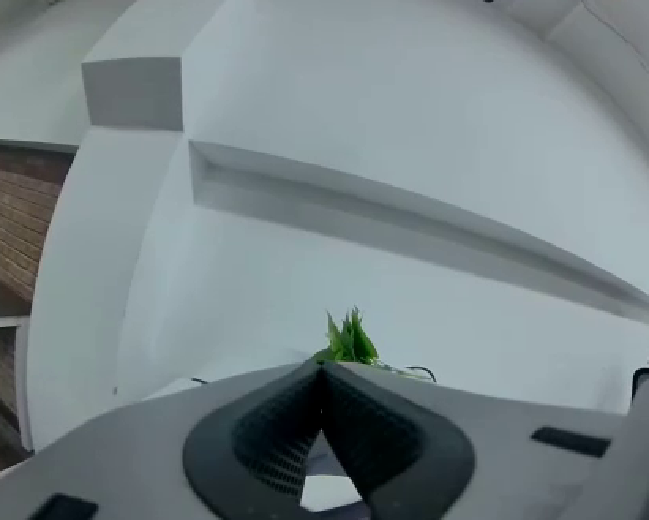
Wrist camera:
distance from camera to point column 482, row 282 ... 778 mm
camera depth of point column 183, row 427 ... 58 mm
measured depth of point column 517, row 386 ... 751 mm
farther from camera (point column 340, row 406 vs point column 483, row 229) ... point column 483, row 229
